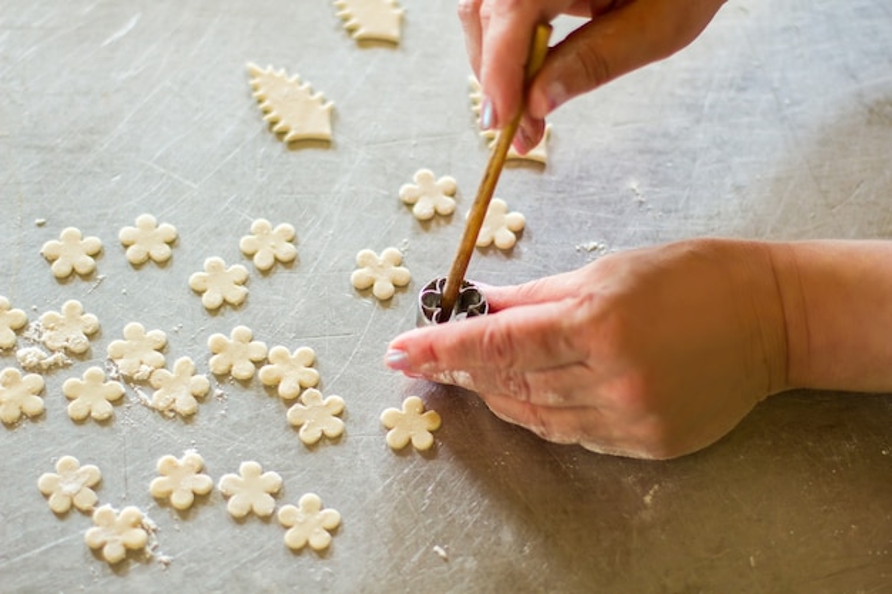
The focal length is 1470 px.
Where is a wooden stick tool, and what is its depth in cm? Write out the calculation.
Location: (490, 178)
Endpoints: (439, 321), (547, 24)
Size in the image = √((547 - 439)² + (321 - 24)²) = 316 px
Physical size ≈ 12.9 cm
Depth = focal length · physical size / size in the image = 1470 · 12.9 / 316 = 60.0 cm
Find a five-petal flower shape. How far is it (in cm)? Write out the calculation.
Location: (181, 480)
Endpoints: (150, 492), (201, 472)
Size in the image = √((201 - 150)² + (492 - 472)²) = 55 px
Physical size ≈ 2.3 cm
Depth = focal length · physical size / size in the image = 1470 · 2.3 / 55 = 61.5 cm
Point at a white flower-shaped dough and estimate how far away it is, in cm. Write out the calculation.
Location: (70, 485)
Endpoints: (40, 492), (101, 477)
Size in the image = √((101 - 40)² + (492 - 477)²) = 63 px
Physical size ≈ 2.6 cm
Depth = focal length · physical size / size in the image = 1470 · 2.6 / 63 = 60.7 cm
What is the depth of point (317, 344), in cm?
66.1
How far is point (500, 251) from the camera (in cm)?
69.8
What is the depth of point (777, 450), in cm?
64.1
